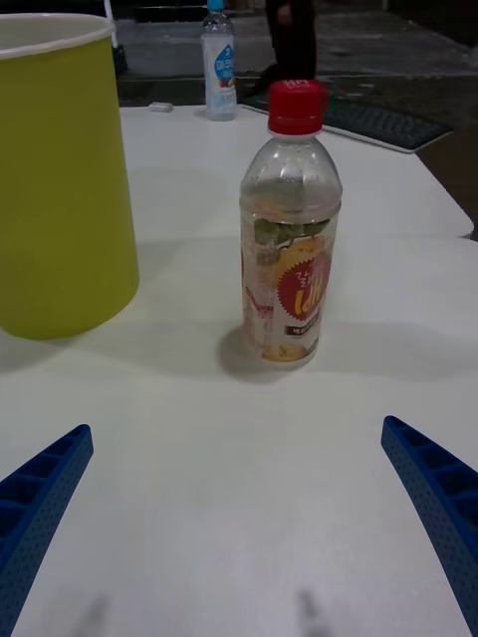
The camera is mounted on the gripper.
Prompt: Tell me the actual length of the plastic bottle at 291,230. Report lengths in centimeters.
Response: 20.5 centimeters

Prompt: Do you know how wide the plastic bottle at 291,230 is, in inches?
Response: 2.5 inches

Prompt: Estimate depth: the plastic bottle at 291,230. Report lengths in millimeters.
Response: 244 millimeters

